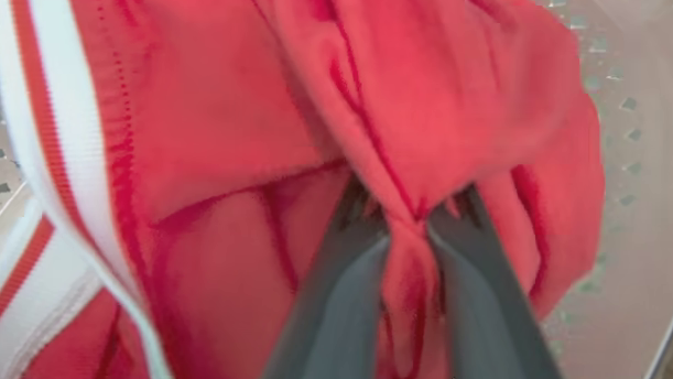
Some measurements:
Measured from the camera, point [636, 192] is 20.2 centimetres away.
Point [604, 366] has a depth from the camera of 17.7 centimetres.
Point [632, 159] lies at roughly 20.6 centimetres from the camera.
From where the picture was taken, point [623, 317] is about 18.2 centimetres away.
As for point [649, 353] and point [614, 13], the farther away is point [614, 13].
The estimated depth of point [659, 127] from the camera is 19.6 centimetres.
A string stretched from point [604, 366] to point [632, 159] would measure 8.2 centimetres.
